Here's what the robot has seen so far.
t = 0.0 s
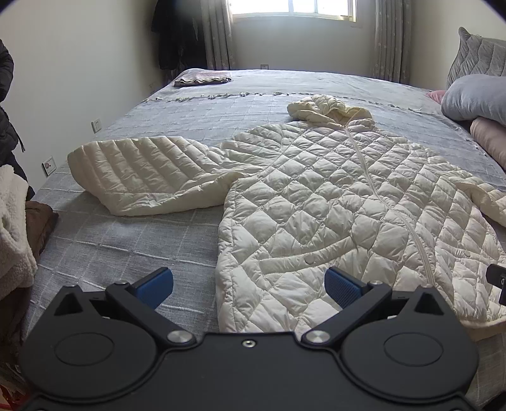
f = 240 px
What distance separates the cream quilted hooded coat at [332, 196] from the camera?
33.1 centimetres
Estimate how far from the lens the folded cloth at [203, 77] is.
117.7 centimetres
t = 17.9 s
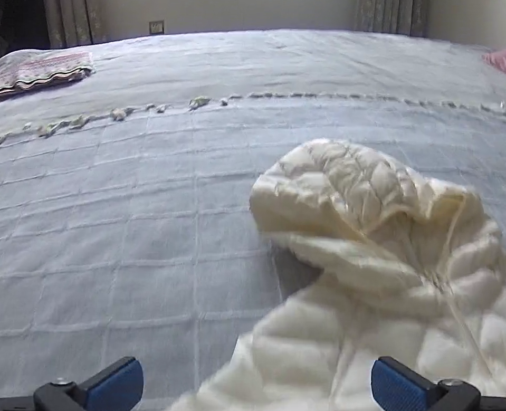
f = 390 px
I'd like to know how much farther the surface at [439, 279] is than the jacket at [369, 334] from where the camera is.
4.4 centimetres
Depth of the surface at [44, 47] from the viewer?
181.4 centimetres
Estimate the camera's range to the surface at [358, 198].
37.6 centimetres
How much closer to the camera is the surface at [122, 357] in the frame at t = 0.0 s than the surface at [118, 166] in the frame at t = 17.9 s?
45.9 centimetres
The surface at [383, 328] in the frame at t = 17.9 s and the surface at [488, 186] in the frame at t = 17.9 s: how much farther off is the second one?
21.1 centimetres
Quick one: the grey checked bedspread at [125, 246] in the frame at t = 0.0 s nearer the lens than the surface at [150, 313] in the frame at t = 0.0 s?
no
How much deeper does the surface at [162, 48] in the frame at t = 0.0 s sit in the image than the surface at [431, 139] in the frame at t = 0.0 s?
125.4 centimetres
